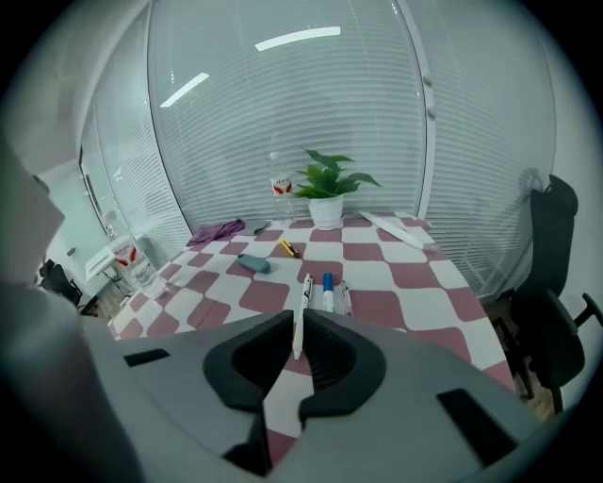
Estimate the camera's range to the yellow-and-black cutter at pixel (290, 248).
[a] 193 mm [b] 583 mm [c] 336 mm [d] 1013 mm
[c] 336 mm
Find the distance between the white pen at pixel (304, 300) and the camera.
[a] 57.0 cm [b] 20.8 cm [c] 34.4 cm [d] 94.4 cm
[b] 20.8 cm
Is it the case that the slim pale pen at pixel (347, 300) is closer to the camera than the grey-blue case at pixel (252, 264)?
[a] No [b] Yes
[b] Yes
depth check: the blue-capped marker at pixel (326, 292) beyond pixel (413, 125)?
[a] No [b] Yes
[a] No
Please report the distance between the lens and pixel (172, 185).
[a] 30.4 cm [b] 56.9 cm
[b] 56.9 cm
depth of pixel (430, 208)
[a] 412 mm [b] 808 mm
[a] 412 mm
